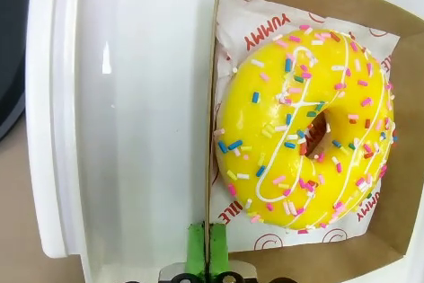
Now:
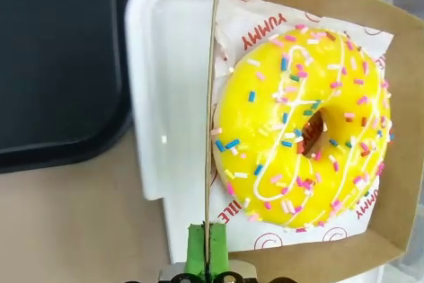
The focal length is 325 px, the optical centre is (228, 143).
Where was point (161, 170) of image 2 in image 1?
[72, 205]
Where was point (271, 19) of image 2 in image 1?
moved
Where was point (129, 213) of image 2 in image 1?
[37, 263]
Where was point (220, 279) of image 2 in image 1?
on the gripper
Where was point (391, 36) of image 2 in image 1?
moved
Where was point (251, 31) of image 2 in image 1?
moved
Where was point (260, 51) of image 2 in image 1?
moved
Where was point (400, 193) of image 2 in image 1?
moved
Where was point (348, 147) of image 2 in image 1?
moved
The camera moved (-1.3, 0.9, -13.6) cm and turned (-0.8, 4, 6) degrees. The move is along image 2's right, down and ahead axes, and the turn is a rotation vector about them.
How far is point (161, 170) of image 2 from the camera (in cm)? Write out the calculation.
Match in image 1: (72, 205)
Lens distortion: too large to triangulate
Depth by eye ≈ 24.7 cm
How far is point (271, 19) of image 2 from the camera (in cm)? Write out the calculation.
Match in image 1: it moved, so can't triangulate
Depth by eye ≈ 14.2 cm
